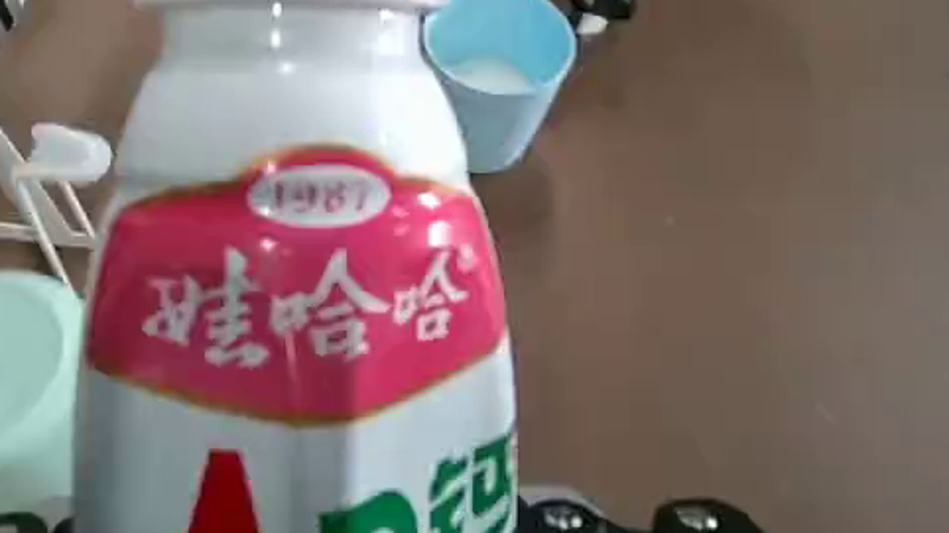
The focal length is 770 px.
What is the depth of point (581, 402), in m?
0.365
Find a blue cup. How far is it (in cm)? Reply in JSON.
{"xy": [499, 42], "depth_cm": 43.0}
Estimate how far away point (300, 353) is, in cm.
8.2
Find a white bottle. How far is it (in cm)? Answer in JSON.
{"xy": [296, 427], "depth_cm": 8.3}
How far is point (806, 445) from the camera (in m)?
0.357
